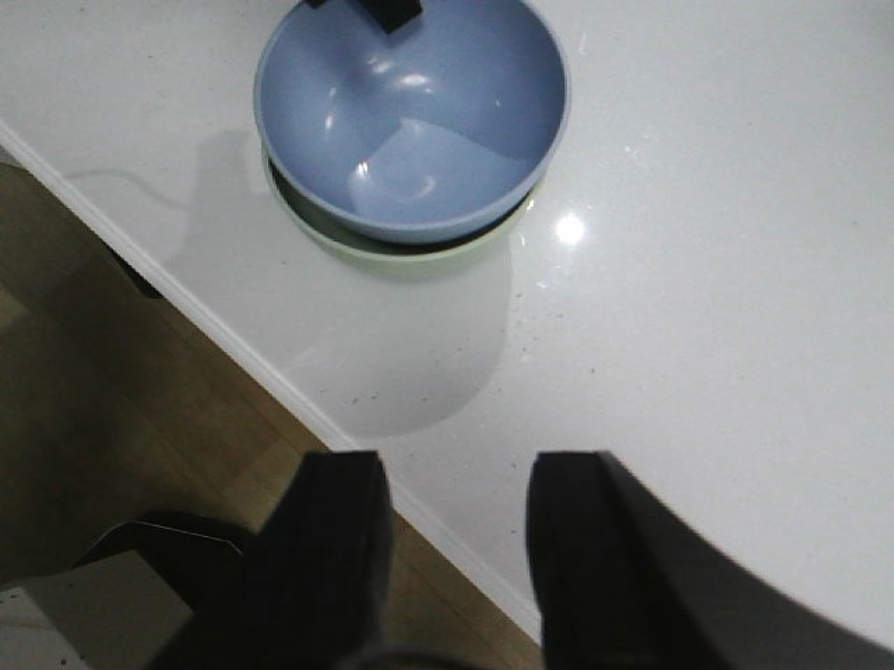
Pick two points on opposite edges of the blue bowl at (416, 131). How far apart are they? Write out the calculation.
Physical size: about 13.3 cm
Edges: (257, 122), (563, 122)
Apparent size = 563 - 257 = 306 px
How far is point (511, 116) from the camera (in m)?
0.344
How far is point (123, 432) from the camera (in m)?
1.142
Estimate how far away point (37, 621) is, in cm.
64.1
